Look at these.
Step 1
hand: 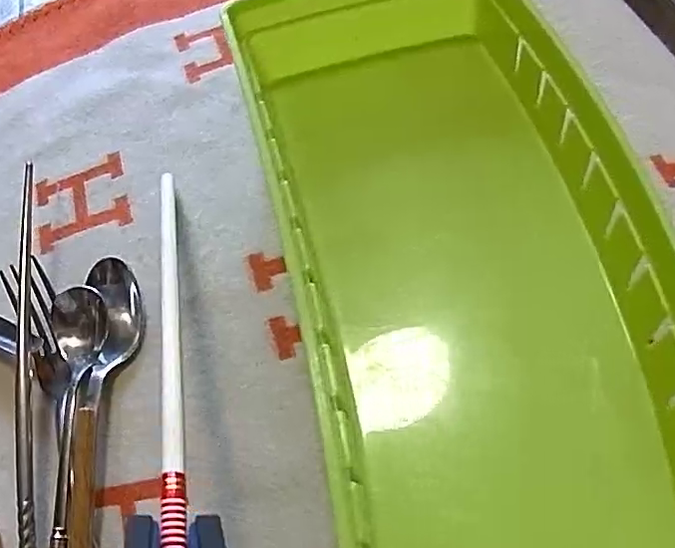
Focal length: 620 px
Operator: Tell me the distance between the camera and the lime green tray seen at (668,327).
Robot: 17 cm or so.
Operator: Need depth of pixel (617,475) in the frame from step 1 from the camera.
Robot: I'd say 17 cm.
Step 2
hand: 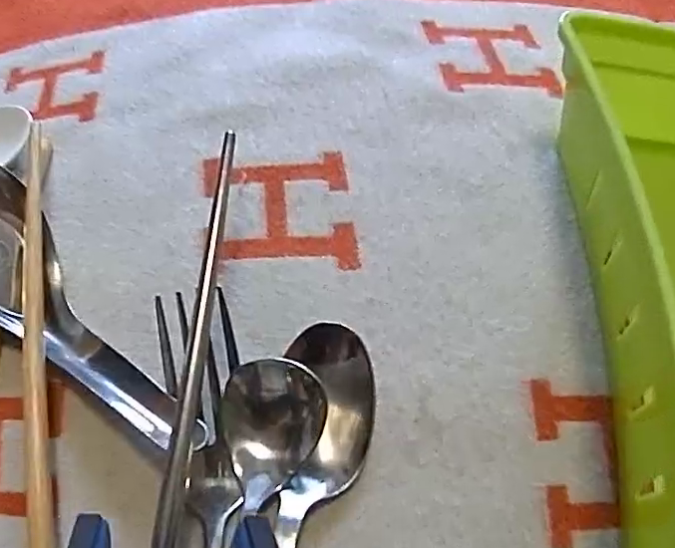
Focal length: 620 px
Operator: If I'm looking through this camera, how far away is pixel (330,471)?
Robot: Roughly 14 cm.
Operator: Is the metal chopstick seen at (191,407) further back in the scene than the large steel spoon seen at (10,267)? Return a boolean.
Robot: False
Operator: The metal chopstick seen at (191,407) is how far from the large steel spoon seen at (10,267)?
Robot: Looks like 8 cm.
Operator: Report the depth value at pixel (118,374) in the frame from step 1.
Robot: That's 21 cm.
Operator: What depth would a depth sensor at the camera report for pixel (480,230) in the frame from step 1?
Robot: I'd estimate 22 cm.
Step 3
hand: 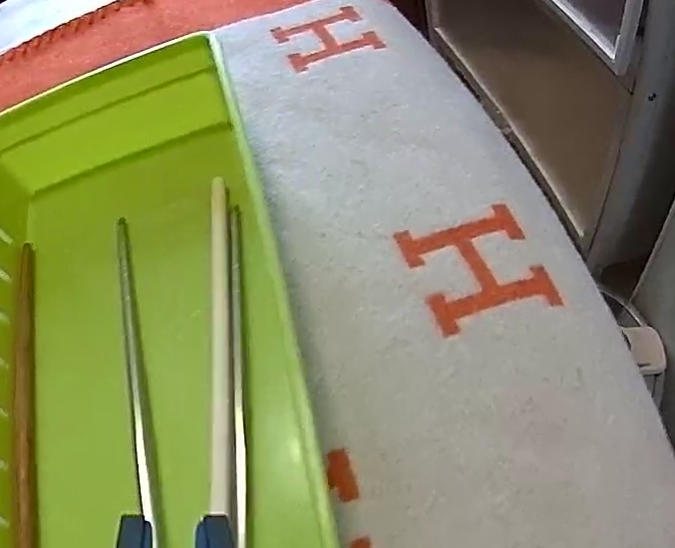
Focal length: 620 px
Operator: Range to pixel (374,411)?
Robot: 19 cm or so.
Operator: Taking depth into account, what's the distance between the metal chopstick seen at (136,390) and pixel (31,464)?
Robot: Looks like 5 cm.
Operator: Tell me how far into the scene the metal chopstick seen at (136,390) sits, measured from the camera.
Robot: Somewhere near 19 cm.
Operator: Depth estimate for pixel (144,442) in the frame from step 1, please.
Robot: That's 20 cm.
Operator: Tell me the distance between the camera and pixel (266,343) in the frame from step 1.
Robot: I'd estimate 21 cm.
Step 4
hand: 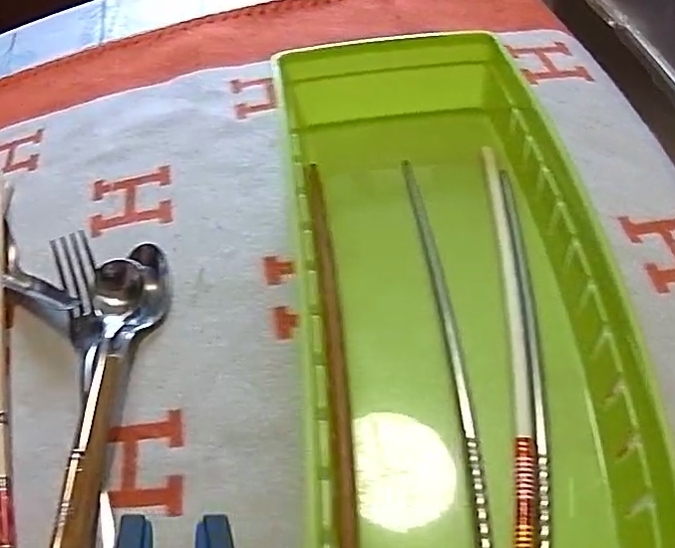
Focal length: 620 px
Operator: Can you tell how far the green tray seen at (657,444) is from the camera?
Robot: The depth is 17 cm.
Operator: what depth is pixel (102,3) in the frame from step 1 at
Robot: 33 cm.
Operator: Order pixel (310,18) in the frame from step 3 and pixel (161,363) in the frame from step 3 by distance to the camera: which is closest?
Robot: Pixel (161,363) in the frame from step 3 is in front.
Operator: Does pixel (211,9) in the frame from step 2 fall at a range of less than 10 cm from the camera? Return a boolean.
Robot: False
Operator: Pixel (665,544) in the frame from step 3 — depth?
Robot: Somewhere near 15 cm.
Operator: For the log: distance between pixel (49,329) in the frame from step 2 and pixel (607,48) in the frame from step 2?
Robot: Roughly 19 cm in a straight line.
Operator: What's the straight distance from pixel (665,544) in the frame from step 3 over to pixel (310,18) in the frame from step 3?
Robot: Somewhere around 28 cm.
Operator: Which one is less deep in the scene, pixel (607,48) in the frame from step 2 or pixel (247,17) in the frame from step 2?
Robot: Pixel (607,48) in the frame from step 2, I think.
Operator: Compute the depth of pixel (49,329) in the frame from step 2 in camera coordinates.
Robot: Around 16 cm.
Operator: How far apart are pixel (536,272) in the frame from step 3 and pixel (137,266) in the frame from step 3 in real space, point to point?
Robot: Close to 15 cm.
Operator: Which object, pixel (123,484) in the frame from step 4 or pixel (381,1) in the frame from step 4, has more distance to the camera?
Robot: I think pixel (381,1) in the frame from step 4.
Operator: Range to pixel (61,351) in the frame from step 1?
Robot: Looks like 21 cm.
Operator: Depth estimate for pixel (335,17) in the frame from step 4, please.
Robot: Approximately 40 cm.
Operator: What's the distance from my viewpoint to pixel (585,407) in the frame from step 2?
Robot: That's 15 cm.
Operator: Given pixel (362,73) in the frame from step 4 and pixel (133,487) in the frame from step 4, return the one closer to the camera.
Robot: Pixel (133,487) in the frame from step 4 is closer to the camera.
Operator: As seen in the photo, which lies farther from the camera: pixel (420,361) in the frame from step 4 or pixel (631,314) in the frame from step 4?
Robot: Pixel (420,361) in the frame from step 4 is the farther one.
